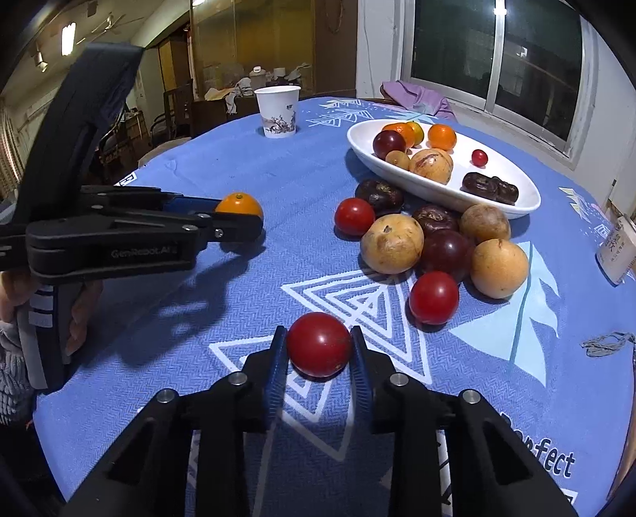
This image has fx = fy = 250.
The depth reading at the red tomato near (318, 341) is 10.7 cm.
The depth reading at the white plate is 28.8 cm.
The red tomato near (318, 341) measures 3.1 cm across.
